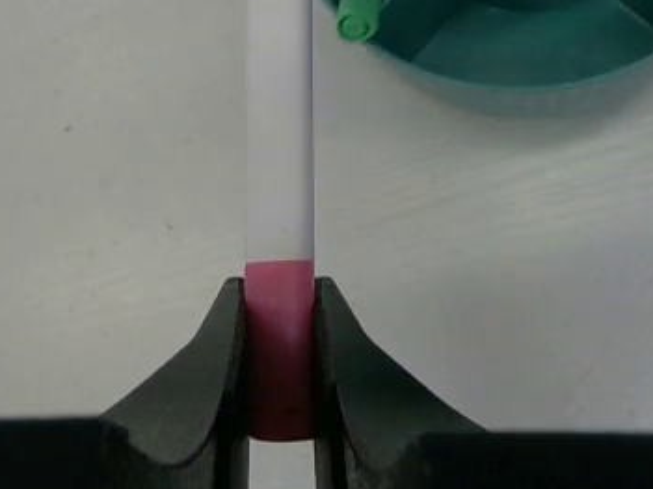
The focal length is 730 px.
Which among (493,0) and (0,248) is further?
(0,248)

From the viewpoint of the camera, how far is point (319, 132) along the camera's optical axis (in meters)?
0.320

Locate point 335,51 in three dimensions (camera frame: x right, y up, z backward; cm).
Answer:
(0.4, 8.5, -31.8)

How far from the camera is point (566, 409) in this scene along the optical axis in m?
0.296

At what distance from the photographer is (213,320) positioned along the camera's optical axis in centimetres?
12.1

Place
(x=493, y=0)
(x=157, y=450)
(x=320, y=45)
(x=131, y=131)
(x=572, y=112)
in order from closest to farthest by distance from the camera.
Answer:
1. (x=157, y=450)
2. (x=493, y=0)
3. (x=572, y=112)
4. (x=320, y=45)
5. (x=131, y=131)

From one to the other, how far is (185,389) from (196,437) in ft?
0.055

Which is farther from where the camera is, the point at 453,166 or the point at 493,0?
the point at 453,166

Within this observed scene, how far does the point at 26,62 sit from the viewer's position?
14.15 inches

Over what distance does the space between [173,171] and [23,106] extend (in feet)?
0.304

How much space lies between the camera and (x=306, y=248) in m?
0.127

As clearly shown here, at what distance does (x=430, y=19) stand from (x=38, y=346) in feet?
0.801

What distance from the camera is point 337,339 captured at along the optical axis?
0.112 meters

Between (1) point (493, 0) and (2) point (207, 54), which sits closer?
(1) point (493, 0)

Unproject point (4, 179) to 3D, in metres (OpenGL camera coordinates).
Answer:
(-0.164, 0.033, -0.363)

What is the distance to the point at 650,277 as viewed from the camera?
0.288 metres

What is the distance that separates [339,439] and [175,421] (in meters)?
0.018

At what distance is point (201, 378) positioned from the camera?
0.095 m

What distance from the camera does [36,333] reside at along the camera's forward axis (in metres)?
0.359

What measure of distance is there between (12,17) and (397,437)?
1.176 feet

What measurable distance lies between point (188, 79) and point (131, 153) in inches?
1.79

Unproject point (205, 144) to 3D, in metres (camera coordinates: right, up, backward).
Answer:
(-0.056, 0.047, -0.335)

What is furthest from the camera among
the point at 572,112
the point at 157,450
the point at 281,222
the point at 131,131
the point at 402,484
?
the point at 131,131
